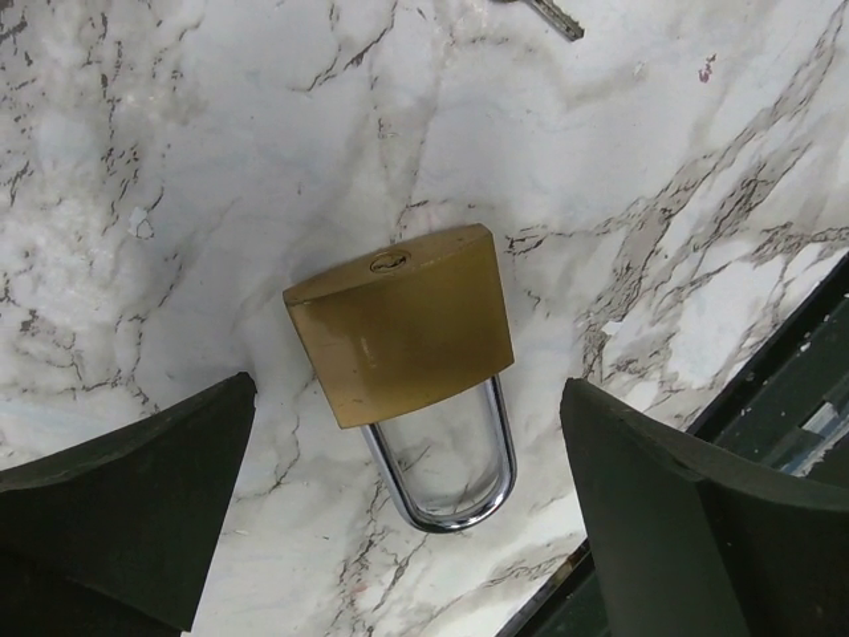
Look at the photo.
When the padlock is moved to the key, does it go right or left in the photo? Format: JSON
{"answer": "right"}
Do you think the padlock is narrow enough for the gripper fingers if they open to 0.9in? Format: JSON
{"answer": false}
On the screen, to get to the key, which vertical direction does the padlock need to take? Format: JSON
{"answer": "up"}
